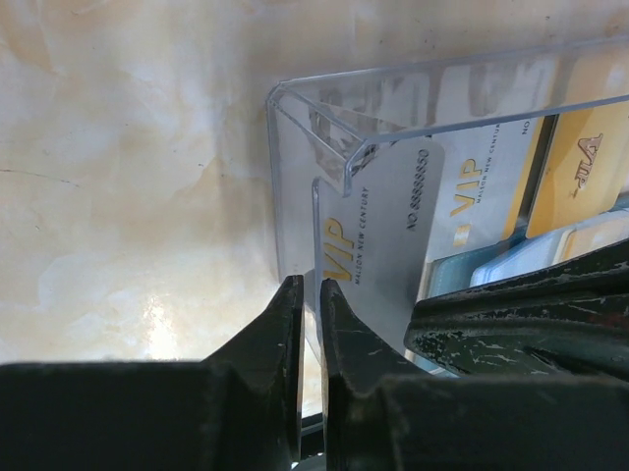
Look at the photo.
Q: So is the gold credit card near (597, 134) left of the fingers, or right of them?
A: right
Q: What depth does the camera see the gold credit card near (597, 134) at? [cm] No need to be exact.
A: 20 centimeters
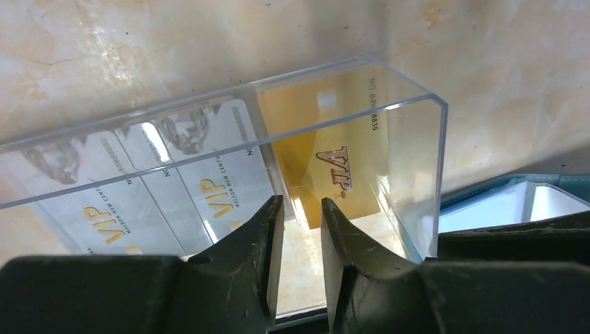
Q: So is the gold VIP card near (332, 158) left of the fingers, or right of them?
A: right
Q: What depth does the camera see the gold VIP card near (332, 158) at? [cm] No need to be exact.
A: 15 centimeters
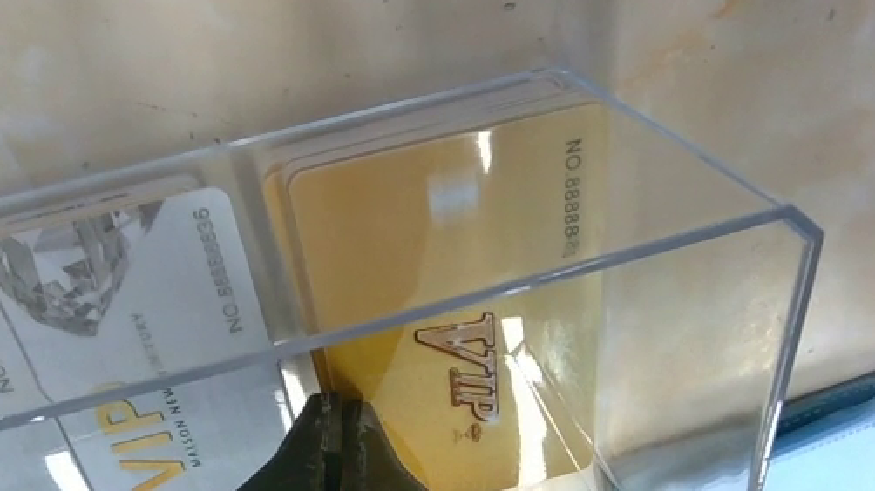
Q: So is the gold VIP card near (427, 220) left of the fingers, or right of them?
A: right
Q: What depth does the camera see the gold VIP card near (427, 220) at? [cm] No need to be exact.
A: 13 centimeters
